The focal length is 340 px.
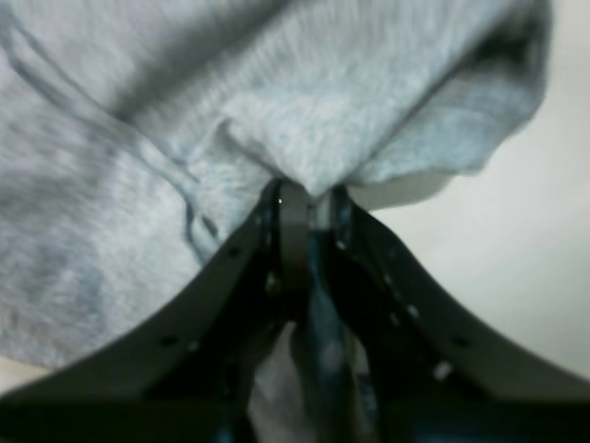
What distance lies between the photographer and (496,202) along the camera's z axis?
0.497ft

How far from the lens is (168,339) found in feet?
0.197

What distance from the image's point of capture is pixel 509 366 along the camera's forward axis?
0.157 ft

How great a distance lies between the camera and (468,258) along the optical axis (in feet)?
0.512

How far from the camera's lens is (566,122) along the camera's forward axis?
14.7 centimetres

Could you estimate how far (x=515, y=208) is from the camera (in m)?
0.152

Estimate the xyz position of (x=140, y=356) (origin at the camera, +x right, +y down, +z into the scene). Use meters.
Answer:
(-0.024, 0.021, 0.056)

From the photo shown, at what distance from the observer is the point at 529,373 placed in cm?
4.6

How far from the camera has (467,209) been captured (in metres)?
0.152

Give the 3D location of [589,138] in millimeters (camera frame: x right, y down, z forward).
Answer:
(143, -41, 148)

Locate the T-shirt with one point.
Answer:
(125,154)
